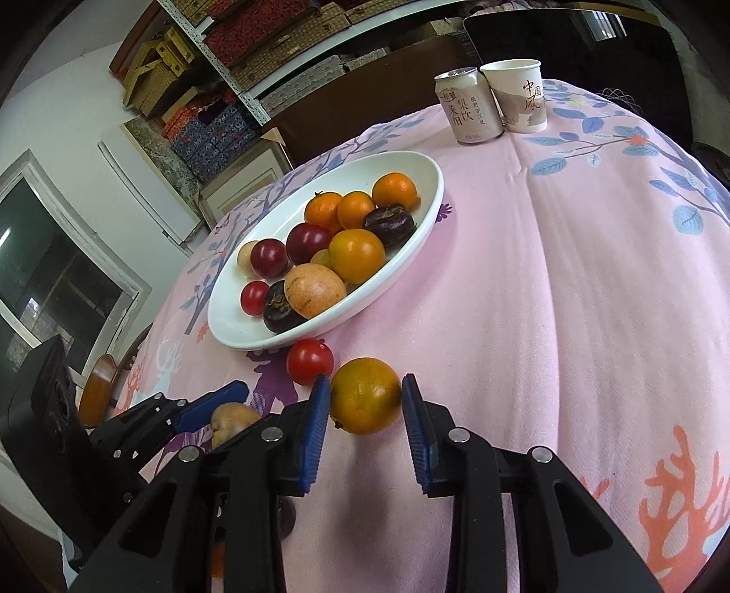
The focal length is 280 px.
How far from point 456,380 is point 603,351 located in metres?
0.078

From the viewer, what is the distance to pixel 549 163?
0.185m

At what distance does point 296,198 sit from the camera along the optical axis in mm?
340

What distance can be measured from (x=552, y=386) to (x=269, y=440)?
4.65 inches

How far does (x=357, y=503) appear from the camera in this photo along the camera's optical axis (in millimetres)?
119

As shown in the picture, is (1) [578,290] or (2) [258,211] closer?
(1) [578,290]

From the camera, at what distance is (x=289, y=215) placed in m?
0.338

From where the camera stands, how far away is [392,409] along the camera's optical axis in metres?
0.120

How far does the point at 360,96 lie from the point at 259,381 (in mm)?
1086

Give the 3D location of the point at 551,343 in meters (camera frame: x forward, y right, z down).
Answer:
(0.117, 0.091, 0.016)

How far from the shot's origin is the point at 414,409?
0.302 feet

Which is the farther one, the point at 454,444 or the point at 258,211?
the point at 258,211

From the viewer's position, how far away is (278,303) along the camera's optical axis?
0.670ft

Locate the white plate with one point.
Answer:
(429, 182)

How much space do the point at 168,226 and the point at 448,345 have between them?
1587 millimetres

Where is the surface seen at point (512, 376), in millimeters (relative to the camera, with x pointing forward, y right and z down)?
(120, 70, 31)

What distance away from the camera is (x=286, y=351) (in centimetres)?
21.2

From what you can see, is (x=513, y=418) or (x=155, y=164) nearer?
(x=513, y=418)
